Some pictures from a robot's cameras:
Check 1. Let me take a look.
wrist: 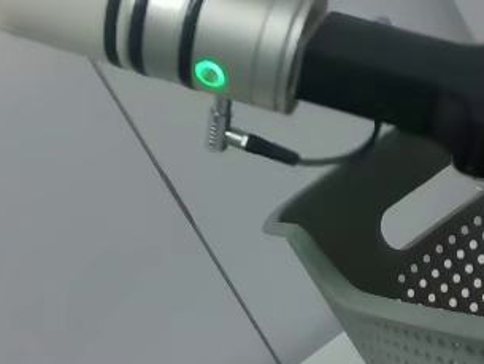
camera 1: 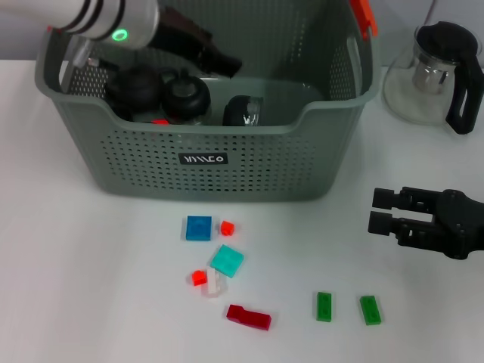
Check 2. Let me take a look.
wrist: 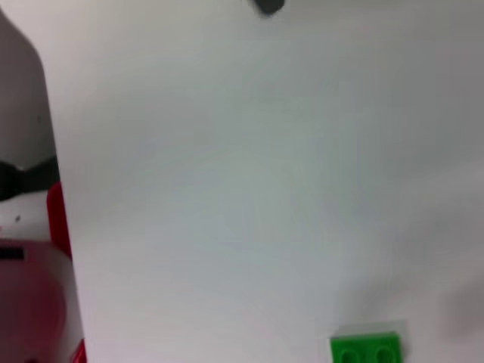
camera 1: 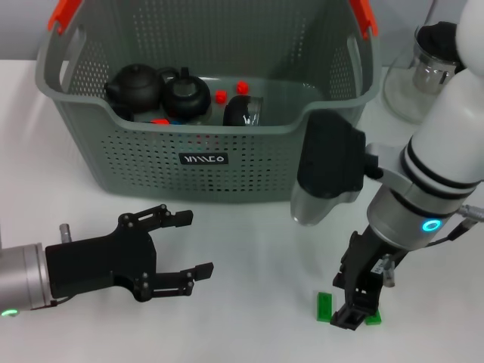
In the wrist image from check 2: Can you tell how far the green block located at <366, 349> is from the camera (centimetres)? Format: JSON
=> {"value_cm": 22.2}
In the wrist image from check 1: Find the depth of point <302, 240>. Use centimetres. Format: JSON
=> {"value_cm": 46.5}
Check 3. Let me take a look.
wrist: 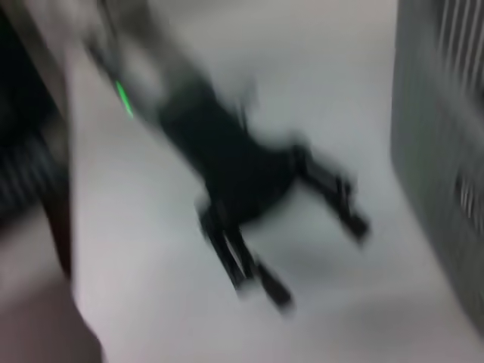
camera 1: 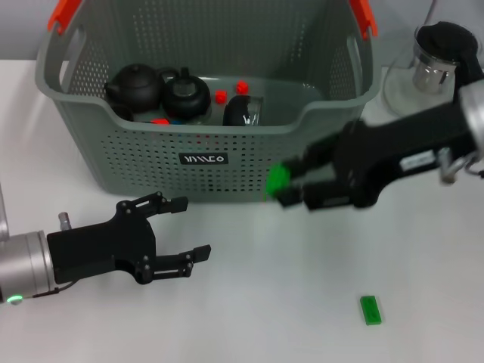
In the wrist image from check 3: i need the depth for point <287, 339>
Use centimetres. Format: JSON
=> {"value_cm": 35.6}
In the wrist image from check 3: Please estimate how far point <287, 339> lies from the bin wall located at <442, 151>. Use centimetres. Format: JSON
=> {"value_cm": 17.9}
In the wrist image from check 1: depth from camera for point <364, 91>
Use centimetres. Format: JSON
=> {"value_cm": 40.4}
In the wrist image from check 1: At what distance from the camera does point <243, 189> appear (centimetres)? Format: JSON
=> {"value_cm": 88.7}
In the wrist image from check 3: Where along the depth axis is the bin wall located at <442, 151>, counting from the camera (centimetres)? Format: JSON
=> {"value_cm": 30.4}
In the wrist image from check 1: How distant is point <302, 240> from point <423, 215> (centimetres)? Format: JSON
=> {"value_cm": 48.7}
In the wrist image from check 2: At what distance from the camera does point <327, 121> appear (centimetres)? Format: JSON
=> {"value_cm": 24.4}
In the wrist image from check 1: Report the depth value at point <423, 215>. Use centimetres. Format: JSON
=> {"value_cm": 93.0}
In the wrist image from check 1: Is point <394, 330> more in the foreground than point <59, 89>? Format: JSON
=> {"value": true}
